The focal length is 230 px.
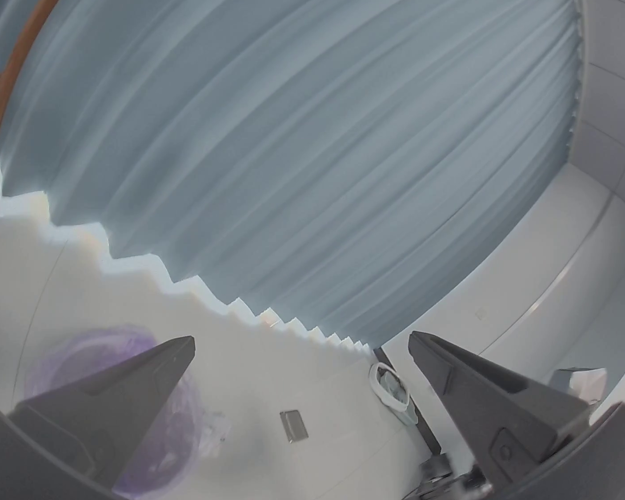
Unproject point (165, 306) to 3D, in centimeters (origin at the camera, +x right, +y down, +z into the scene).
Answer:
(-47.3, 19.2, 65.8)

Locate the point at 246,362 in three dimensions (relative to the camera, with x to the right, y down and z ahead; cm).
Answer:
(-23.6, 41.5, 78.9)

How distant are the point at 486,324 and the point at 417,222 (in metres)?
1.340

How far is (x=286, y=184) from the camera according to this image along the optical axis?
2.113ft

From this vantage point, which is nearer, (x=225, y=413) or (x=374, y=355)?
(x=225, y=413)

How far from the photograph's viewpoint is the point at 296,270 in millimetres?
866

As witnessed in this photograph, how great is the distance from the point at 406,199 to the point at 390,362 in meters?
1.623

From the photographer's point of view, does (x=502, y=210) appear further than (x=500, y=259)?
No

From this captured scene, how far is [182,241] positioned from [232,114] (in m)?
0.412

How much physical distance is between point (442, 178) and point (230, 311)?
102.2 cm

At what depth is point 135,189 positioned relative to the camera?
445 millimetres

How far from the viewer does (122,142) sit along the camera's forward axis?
392 millimetres

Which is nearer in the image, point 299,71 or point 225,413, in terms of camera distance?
point 299,71

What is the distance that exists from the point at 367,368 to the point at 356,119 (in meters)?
1.697

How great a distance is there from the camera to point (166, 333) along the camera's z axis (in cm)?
59.8

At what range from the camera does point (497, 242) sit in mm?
1564

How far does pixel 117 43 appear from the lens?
24.1 centimetres

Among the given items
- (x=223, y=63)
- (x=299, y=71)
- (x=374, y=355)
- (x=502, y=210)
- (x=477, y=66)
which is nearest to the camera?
(x=223, y=63)

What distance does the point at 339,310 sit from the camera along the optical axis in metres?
1.223

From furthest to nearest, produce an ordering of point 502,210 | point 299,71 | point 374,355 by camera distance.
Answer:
point 374,355
point 502,210
point 299,71

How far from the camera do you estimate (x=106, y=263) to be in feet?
1.775

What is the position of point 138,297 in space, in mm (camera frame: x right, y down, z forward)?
(-522, 155, 587)

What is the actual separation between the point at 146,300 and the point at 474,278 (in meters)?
2.173
